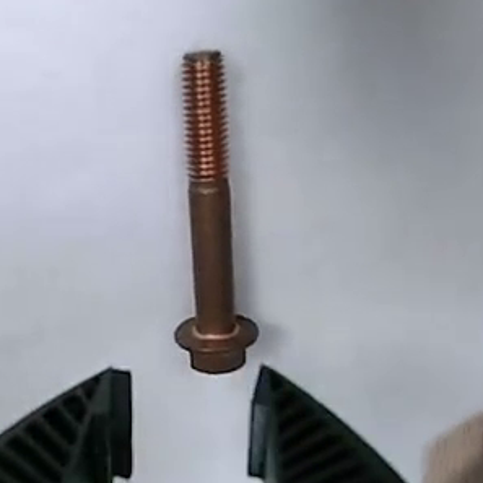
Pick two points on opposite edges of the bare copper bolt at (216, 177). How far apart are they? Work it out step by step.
Actual size ≈ 7.4 cm
Opposite edges: (216, 51), (216, 373)
Size in the image = 373 - 51 = 322 px
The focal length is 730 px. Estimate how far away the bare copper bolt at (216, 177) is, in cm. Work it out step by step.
Depth = focal length · actual size / size in the image = 730 · 7.4 / 322 = 16.8 cm
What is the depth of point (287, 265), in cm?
18.4
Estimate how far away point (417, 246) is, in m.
0.18
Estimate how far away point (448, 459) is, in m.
0.21
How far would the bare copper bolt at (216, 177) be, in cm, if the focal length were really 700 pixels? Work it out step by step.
Depth = focal length · actual size / size in the image = 700 · 7.4 / 322 = 16.1 cm
